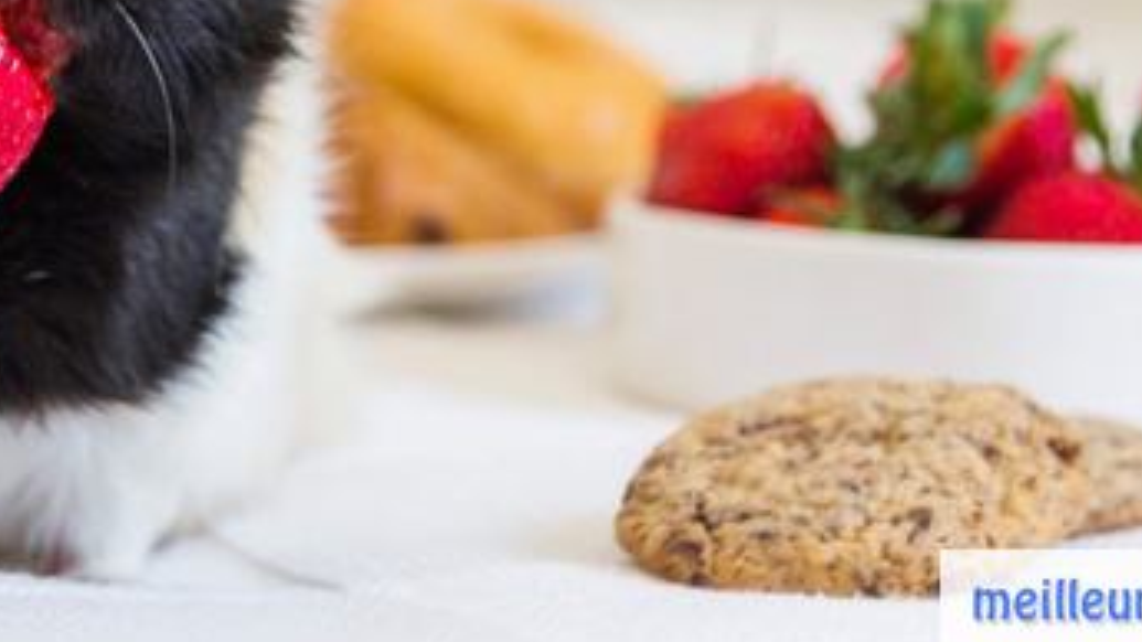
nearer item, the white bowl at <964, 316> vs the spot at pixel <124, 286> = the spot at pixel <124, 286>
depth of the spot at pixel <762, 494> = 0.42m
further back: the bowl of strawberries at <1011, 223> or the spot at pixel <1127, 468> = the bowl of strawberries at <1011, 223>
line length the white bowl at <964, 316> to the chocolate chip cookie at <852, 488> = 0.13m
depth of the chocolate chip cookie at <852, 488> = 0.42m
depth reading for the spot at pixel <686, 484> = 0.43m
